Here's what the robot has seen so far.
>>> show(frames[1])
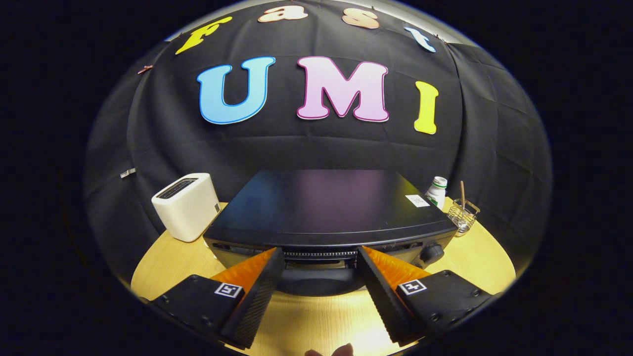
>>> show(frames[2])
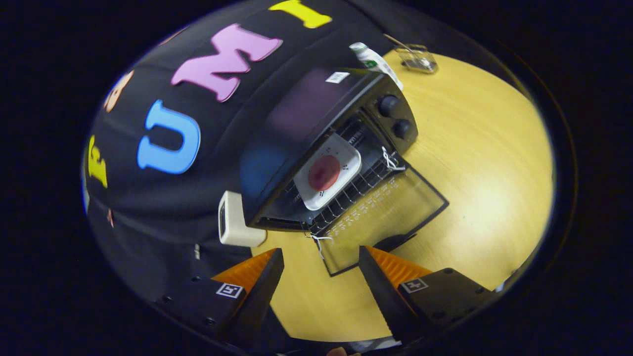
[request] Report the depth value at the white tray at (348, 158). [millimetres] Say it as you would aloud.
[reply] Two hundred eighty-six millimetres.
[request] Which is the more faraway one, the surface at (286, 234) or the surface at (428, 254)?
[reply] The surface at (286, 234).
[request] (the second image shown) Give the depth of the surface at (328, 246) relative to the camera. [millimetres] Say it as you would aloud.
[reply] Three hundred fifty-five millimetres.
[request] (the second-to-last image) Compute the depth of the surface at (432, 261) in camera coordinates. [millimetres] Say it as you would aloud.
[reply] One hundred fifty-two millimetres.
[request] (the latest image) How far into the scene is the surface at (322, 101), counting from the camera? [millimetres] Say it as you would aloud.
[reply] Two hundred five millimetres.
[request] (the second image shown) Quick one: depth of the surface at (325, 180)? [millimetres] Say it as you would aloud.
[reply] Three hundred eleven millimetres.
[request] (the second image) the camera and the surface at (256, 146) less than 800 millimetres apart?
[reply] Yes.
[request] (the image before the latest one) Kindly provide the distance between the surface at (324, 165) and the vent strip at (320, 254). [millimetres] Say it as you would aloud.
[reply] Five hundred three millimetres.
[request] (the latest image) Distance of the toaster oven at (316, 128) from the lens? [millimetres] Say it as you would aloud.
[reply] One hundred ninety-three millimetres.
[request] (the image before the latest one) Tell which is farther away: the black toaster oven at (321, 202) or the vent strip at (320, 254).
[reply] The black toaster oven.
